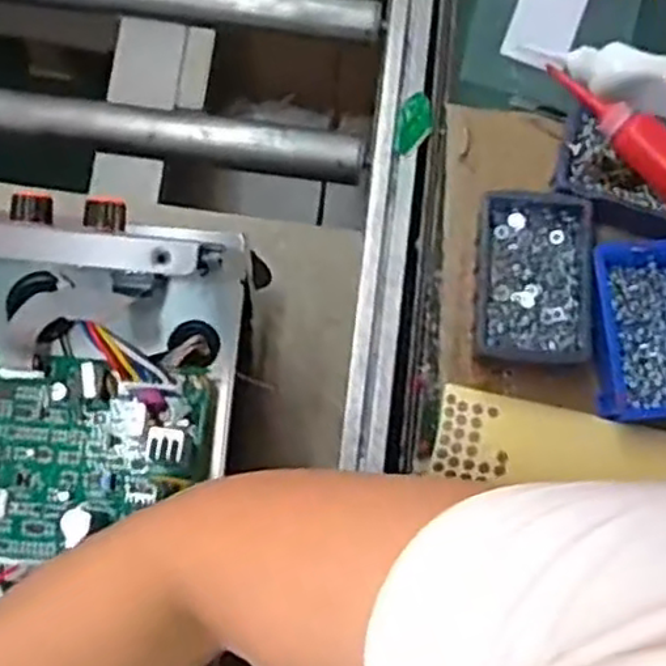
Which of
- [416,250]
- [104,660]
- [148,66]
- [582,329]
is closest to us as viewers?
[104,660]

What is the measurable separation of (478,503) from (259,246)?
52.6 cm

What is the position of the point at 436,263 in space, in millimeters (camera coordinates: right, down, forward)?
(93, -62, 760)

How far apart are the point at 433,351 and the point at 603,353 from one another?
141 mm

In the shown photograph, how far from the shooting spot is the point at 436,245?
30.15 inches

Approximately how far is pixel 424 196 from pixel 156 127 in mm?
262

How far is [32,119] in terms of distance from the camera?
31.60 inches

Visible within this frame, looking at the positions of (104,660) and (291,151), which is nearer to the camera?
(104,660)

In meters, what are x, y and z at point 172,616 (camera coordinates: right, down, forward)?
(-0.061, 0.108, 0.318)

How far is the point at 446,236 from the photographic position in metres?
0.765

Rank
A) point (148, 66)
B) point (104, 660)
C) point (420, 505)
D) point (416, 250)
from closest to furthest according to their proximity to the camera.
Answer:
point (420, 505) → point (104, 660) → point (416, 250) → point (148, 66)

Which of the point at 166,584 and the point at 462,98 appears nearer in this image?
the point at 166,584

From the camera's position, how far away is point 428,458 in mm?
712

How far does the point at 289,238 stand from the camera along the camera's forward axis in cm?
75.9

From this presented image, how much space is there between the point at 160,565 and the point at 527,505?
140mm

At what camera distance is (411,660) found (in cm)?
23.8

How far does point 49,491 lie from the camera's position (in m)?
0.451

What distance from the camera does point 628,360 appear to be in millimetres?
739

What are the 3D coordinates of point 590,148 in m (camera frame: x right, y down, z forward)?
(0.227, -0.162, 0.751)

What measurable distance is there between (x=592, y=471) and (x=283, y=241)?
33.3 centimetres

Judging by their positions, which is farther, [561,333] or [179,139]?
[179,139]

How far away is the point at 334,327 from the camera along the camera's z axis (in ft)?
2.480

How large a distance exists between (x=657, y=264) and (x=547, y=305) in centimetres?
11.0
